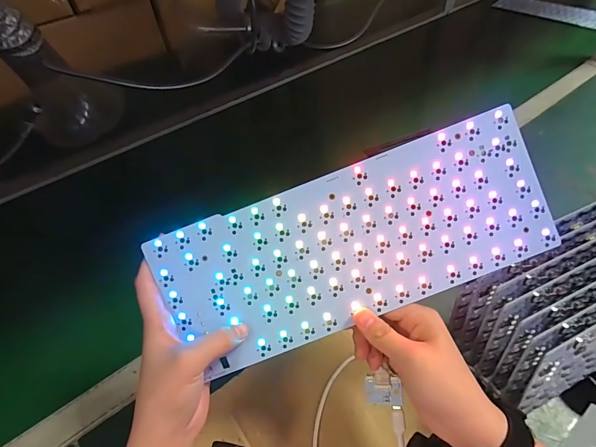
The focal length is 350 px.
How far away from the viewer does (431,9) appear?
3.284 ft

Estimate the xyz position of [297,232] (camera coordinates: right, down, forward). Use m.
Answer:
(-0.001, 0.008, 0.284)

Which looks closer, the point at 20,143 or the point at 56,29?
the point at 20,143

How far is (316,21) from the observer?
117.1 cm

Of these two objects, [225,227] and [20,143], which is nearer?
[225,227]

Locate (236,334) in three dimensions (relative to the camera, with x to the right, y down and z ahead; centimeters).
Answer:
(-4.8, 8.7, 27.5)

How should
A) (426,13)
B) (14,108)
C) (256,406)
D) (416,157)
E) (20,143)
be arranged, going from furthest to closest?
1. (426,13)
2. (14,108)
3. (20,143)
4. (256,406)
5. (416,157)

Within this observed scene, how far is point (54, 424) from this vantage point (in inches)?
14.32

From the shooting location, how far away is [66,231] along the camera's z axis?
27.81 inches

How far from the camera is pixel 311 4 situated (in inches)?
29.99

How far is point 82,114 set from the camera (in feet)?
2.153

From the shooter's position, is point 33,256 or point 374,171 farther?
point 33,256

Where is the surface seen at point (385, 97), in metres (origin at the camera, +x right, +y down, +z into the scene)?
(0.295, -0.426, 1.183)

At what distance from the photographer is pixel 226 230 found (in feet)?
0.928

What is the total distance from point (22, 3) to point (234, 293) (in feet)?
2.775

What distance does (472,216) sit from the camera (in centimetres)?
28.2

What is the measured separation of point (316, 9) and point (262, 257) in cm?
113.8

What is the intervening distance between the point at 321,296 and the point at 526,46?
1654 mm

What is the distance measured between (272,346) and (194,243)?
0.106 metres

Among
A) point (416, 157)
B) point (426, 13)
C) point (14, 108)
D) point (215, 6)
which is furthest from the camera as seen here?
point (426, 13)

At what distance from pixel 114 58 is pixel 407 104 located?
35.15 inches

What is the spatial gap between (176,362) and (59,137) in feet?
2.050

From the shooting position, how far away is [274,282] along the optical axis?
28.6 cm
